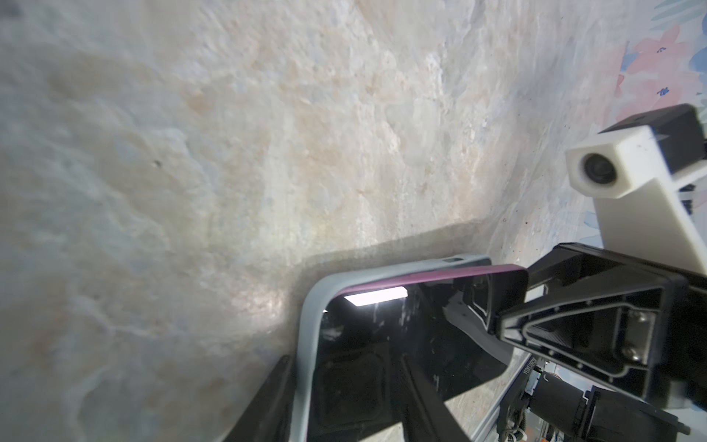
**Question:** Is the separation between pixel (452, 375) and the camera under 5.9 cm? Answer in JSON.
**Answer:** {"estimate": false}

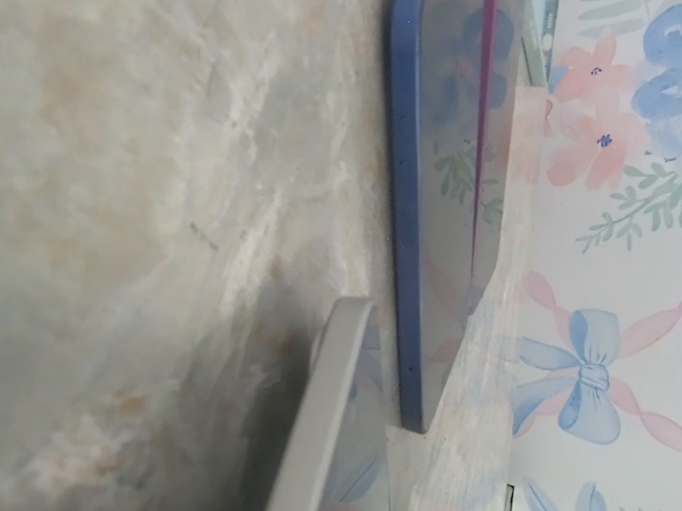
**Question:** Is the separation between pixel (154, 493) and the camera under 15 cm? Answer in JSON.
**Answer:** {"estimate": true}

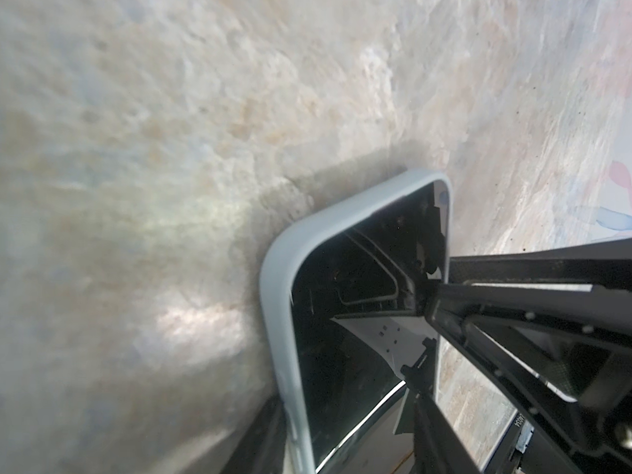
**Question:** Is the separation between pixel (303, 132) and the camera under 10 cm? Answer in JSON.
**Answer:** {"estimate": true}

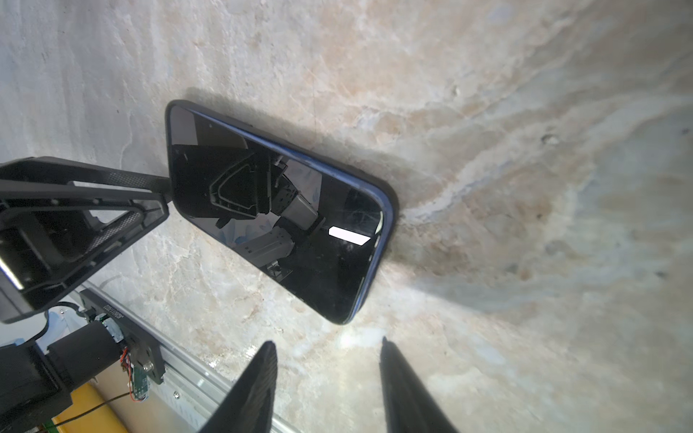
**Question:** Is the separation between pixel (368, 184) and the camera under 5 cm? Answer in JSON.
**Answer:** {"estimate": false}

